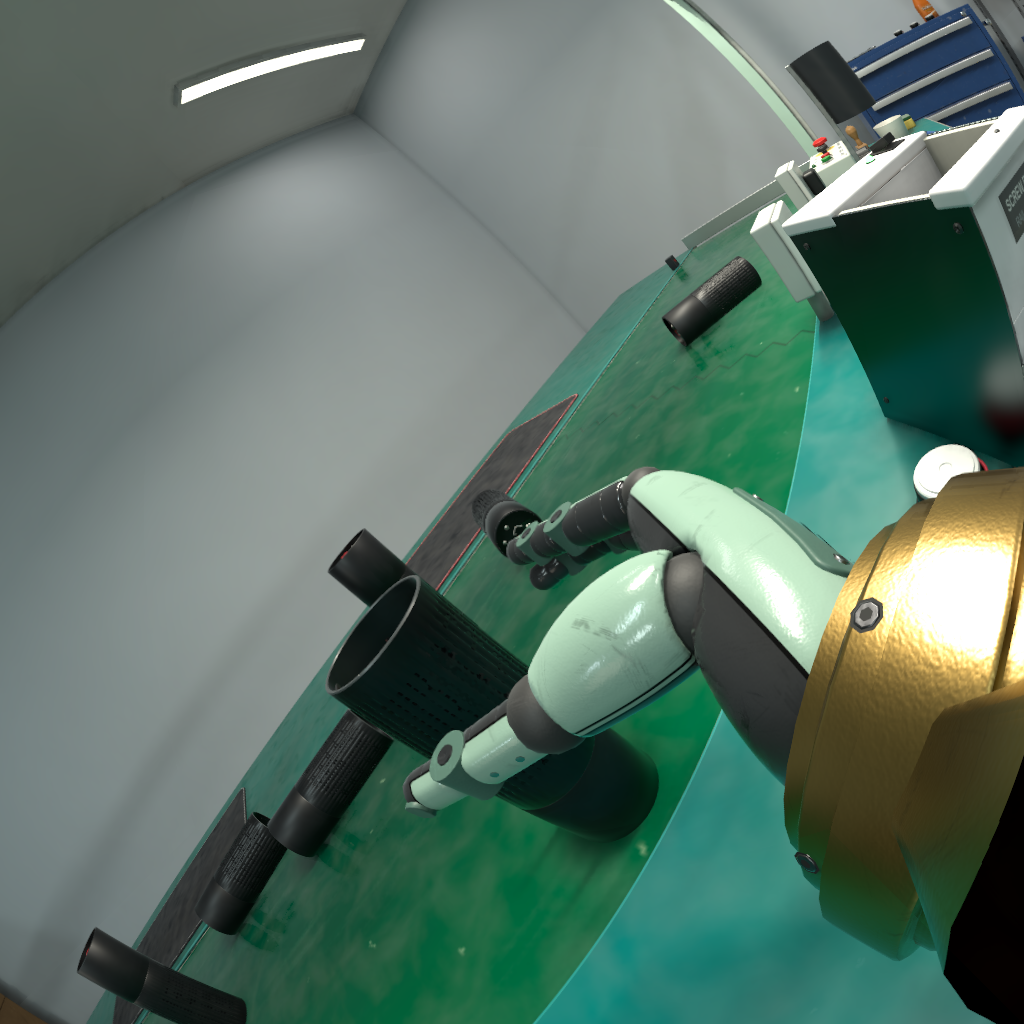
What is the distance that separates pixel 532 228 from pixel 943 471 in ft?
9.761

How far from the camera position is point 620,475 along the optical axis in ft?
1.701

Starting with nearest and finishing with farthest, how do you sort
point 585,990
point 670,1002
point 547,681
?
point 547,681, point 670,1002, point 585,990

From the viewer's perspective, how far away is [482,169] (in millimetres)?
2359

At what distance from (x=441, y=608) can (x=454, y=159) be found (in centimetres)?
318.3

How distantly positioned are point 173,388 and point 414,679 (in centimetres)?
220.2

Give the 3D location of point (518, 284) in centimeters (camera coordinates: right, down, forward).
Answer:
(4.2, -146.8, 278.4)

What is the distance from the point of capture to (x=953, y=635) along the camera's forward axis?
0.084 feet

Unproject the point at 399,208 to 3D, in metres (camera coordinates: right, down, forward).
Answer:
(-0.691, -1.865, 2.408)

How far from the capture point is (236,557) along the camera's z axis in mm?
1743

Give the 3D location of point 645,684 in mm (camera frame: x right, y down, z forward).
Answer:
(23, 30, 75)

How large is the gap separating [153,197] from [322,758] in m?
2.810

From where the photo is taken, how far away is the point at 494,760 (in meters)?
0.092

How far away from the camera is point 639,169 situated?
1.926 metres

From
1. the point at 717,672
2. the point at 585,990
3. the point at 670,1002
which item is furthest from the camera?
the point at 585,990

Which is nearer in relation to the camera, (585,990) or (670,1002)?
(670,1002)

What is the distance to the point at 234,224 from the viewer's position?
6.117 ft

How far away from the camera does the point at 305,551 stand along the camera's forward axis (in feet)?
6.260

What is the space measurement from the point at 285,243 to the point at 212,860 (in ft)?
8.558

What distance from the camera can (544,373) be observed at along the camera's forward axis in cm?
276.5

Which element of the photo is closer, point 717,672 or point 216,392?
point 717,672

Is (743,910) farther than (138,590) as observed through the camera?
No

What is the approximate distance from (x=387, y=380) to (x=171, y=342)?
1111mm
